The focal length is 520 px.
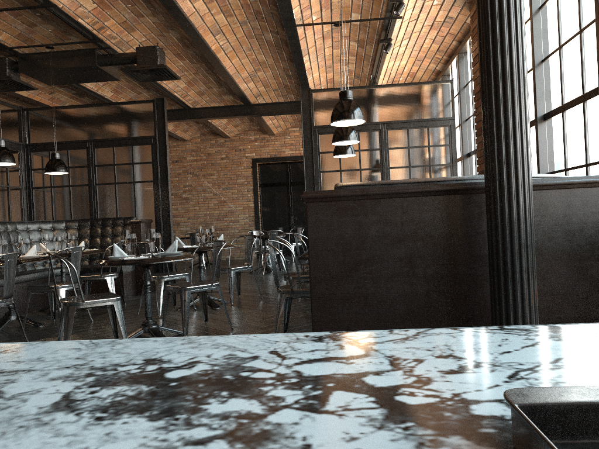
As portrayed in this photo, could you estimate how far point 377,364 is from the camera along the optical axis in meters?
0.36

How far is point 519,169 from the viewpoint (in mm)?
2280

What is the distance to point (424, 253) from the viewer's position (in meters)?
2.63

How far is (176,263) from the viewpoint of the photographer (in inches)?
563

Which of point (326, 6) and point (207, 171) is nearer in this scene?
point (326, 6)

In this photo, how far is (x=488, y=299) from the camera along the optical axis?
8.57 ft

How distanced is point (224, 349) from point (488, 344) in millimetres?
207

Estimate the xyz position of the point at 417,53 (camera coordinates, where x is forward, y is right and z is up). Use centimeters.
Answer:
(862, 196, 284)

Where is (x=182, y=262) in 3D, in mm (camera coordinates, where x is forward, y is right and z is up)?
(14657, -3297, -1083)

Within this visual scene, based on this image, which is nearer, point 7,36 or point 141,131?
point 7,36

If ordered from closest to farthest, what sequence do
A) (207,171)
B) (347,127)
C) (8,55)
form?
(347,127) → (8,55) → (207,171)

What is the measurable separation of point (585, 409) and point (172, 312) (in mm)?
6204

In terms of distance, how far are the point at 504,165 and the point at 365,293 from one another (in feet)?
2.99

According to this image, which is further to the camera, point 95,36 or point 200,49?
point 200,49

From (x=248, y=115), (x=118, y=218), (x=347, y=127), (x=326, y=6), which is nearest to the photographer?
(x=347, y=127)

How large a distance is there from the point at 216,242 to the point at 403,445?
5.02 meters

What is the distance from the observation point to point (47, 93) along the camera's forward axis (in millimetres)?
9674

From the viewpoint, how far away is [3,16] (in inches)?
246

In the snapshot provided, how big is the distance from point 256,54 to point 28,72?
329cm

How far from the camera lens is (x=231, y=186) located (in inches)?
585

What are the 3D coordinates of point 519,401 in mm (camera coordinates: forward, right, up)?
(223, 94, -76)

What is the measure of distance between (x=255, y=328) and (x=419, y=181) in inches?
107

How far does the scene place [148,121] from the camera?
8.34m
